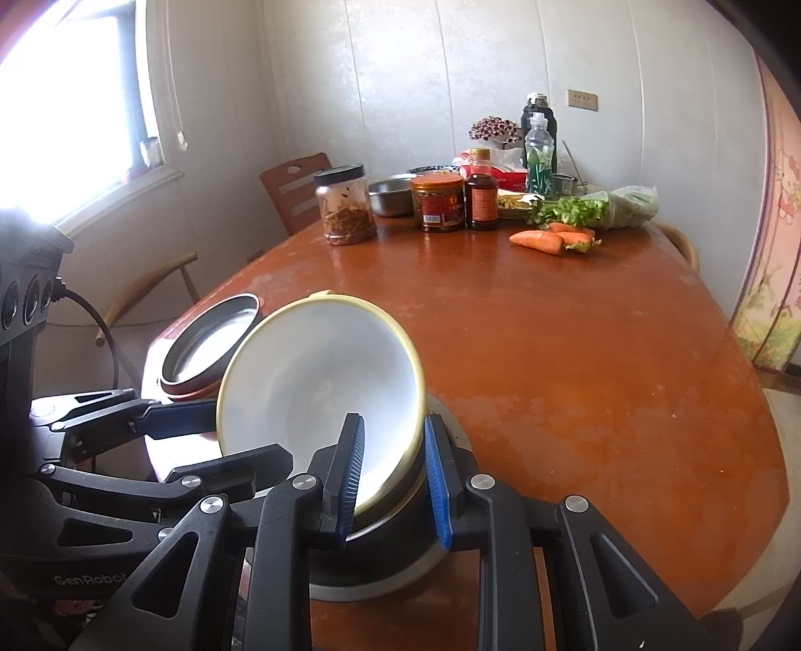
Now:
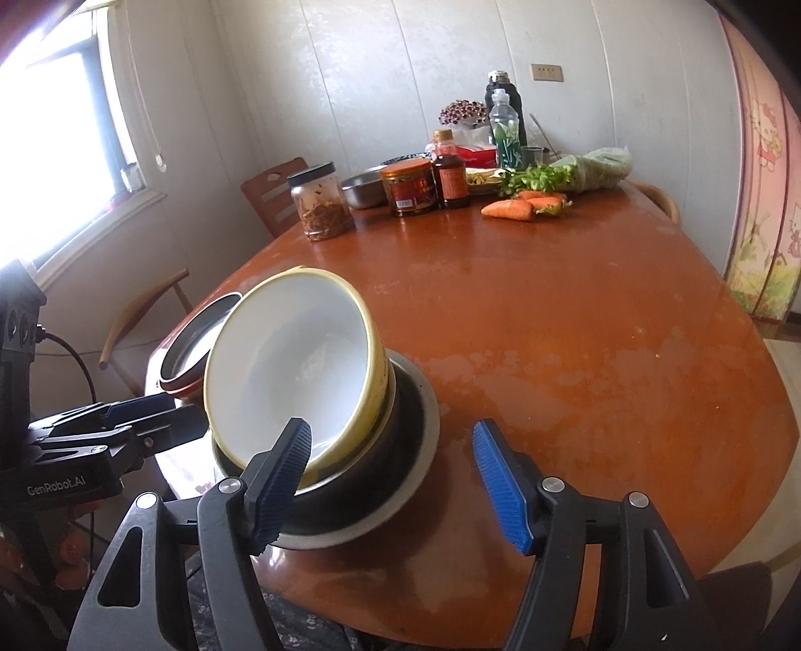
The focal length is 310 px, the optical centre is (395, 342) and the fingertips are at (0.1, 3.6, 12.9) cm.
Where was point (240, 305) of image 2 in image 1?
[267, 323]
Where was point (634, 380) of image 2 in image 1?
[650, 439]
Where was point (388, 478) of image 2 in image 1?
[419, 537]
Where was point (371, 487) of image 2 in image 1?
[402, 546]
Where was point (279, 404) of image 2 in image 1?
[293, 433]
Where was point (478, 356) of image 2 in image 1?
[505, 401]
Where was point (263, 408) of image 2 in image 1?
[278, 437]
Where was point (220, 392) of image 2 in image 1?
[234, 414]
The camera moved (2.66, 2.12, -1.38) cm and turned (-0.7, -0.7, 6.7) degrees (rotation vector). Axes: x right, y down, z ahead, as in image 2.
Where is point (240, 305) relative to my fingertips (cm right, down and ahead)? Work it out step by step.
Same point in image 1: (267, 323)
Lens distortion: too large to triangulate
Depth ≈ 17.5 cm
Right of the camera ≈ -9.6 cm
Down from the camera ≈ -2.3 cm
Offset = (right, down, depth) - fingertips = (-9.6, -2.3, 17.5) - (0.1, 3.6, 12.9) = (-9.7, -5.9, 4.6) cm
Would closing now pinch that exact spot? no
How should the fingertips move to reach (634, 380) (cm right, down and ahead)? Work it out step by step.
Same point in image 1: (650, 439)
Lens distortion: too large to triangulate
Depth ≈ 18.5 cm
Right of the camera ≈ 18.5 cm
Down from the camera ≈ 2.9 cm
Offset = (right, down, depth) - fingertips = (18.5, 2.9, 18.5) - (0.1, 3.6, 12.9) = (18.4, -0.7, 5.6) cm
Would closing now pinch that exact spot? no
